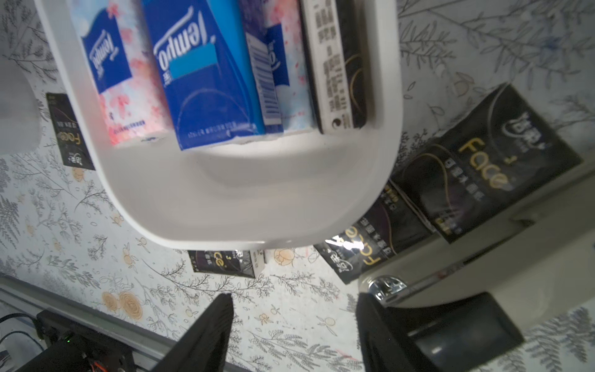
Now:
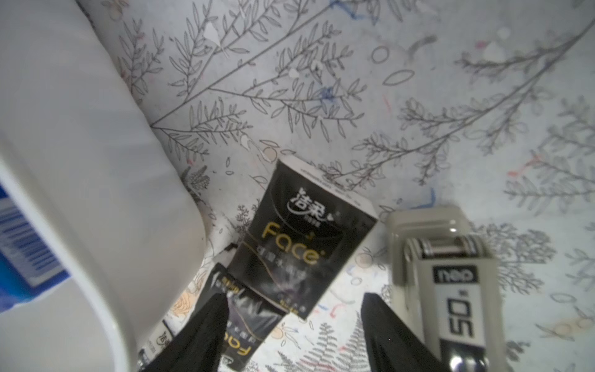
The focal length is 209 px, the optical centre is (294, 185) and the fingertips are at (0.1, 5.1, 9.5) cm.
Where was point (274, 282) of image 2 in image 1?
[446, 197]
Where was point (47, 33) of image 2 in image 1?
out of view
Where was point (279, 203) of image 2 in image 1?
[494, 121]
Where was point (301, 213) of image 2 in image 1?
[514, 136]
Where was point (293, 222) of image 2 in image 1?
[499, 144]
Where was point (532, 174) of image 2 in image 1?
out of view
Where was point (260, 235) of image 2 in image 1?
[456, 148]
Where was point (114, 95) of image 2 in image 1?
out of view
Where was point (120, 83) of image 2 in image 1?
out of view
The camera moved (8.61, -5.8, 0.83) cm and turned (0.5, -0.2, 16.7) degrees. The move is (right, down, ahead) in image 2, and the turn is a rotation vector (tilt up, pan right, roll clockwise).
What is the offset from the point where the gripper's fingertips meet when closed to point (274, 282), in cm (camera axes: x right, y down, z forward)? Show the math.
Same point in image 1: (446, 197)
Lens distortion: small
Corrected for the turn = (446, 197) rotated by (-0.5, 0.2, -16.7) degrees = (444, 154)
Shift in x = 444 − 274 = 170 px
Pixels from centre = 444 − 294 = 150 px
Depth = (focal length × move right − pixels from centre × move ahead) ÷ shift = (209 × 8.61 − 150 × 0.83) ÷ 170 = (1799.49 − 124.5) ÷ 170 = 1674.99 ÷ 170 = 9.9 cm
Right of the camera ≈ -0.9 cm
Down from the camera ≈ 4.2 cm
Offset = (right, down, depth) − fingertips = (-0.9, 4.2, 9.9) − (0.1, 5.1, 9.5) = (-1.0, -0.9, 0.4) cm
If I closed now, would that point be between the fingertips? maybe
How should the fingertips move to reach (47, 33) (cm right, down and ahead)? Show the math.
Same point in image 1: out of view, so can't triangulate
Estimated depth ≈ 8.0 cm
Right of the camera ≈ -9.5 cm
Down from the camera ≈ -5.5 cm
Offset = (right, down, depth) − fingertips = (-9.5, -5.5, 8.0) − (0.1, 5.1, 9.5) = (-9.6, -10.6, -1.5) cm
If I closed now, would that point be between the fingertips? no
